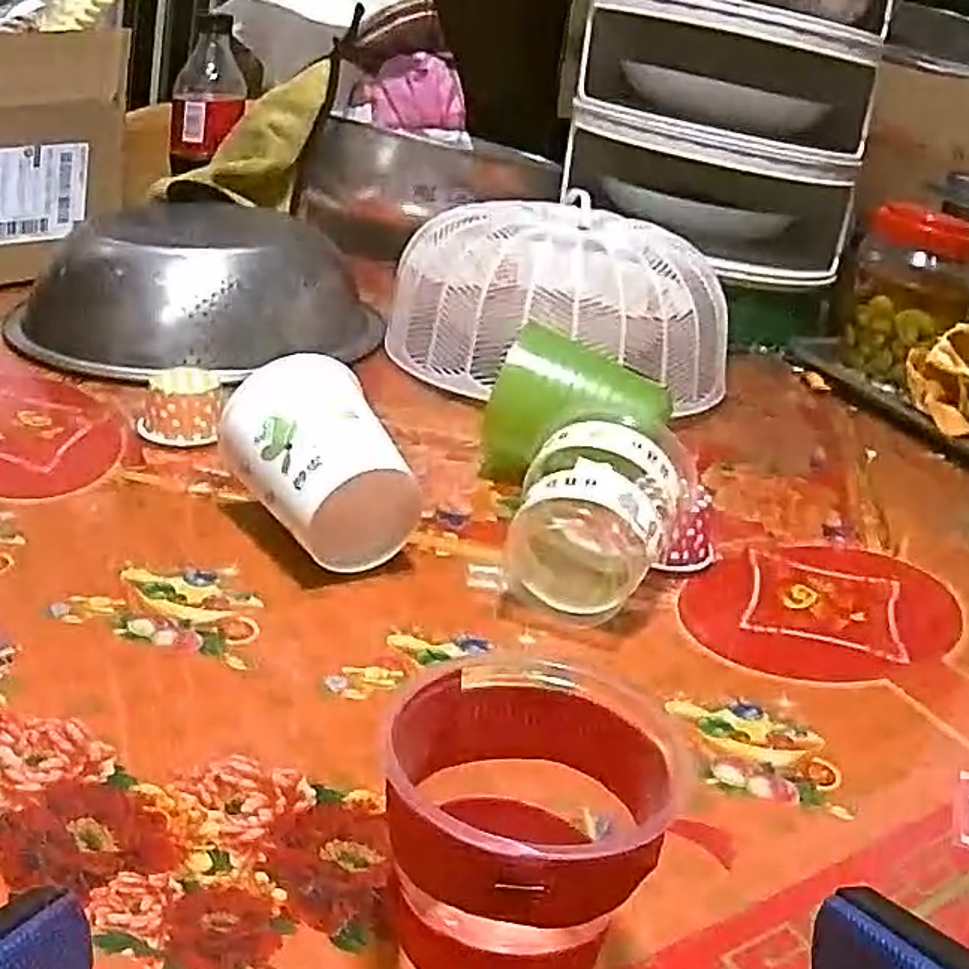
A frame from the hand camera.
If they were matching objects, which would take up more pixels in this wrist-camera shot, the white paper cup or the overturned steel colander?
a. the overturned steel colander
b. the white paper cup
b
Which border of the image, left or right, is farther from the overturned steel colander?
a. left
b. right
b
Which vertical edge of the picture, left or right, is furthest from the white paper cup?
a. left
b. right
b
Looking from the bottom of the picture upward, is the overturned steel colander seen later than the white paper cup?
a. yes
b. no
a
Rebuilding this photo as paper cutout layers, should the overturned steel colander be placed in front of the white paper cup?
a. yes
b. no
b
